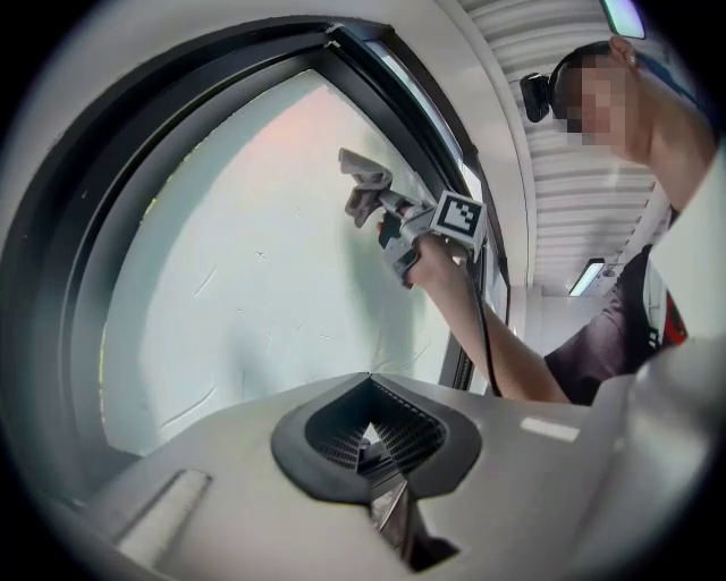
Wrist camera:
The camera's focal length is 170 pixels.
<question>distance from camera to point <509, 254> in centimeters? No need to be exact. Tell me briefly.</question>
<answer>The depth is 187 centimeters.</answer>
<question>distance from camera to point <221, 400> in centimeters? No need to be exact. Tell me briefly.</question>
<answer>The depth is 15 centimeters.</answer>
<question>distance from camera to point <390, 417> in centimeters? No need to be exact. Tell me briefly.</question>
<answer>The depth is 8 centimeters.</answer>
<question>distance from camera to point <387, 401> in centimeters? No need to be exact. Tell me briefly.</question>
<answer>The depth is 8 centimeters.</answer>
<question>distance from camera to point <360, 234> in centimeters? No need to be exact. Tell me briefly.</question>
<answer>The depth is 30 centimeters.</answer>
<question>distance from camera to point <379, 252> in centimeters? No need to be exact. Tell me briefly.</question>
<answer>The depth is 34 centimeters.</answer>
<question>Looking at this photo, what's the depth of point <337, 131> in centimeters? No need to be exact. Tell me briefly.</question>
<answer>Point <337, 131> sits about 26 centimeters away.</answer>
